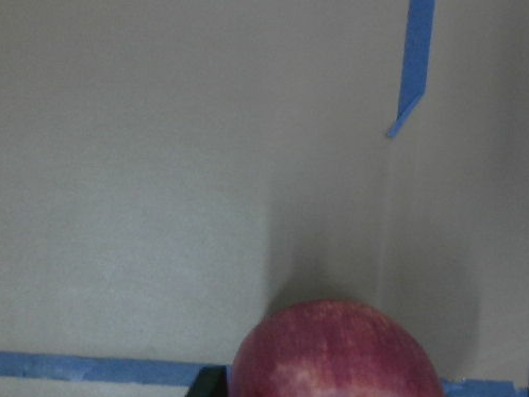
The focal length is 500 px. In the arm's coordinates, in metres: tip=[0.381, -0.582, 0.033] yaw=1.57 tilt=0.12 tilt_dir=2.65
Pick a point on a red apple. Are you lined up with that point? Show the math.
Red apple: at (330, 376)
Where the gripper would land: (374, 374)
Error right in the image ≈ -0.015 m
Error up in the image ≈ 0.005 m
Image right, in the arm's axes = (cos(yaw), sin(yaw)) = (cos(1.57), sin(1.57)) = (0.001, 1.000)
Image up, in the arm's axes = (-sin(yaw), cos(yaw)) = (-1.000, 0.001)
Move = error right × image right + error up × image up = -0.015 × (0.001, 1.000) + 0.005 × (-1.000, 0.001) = (-0.005, -0.015) m
New position = tip + move = (0.381, -0.582) + (-0.005, -0.015) = (0.376, -0.597) m
Length of the move = √((-0.005)² + (-0.015)²) = 0.016 m
Lined up (within 0.02 m)? 0.016 < 0.02, so yes
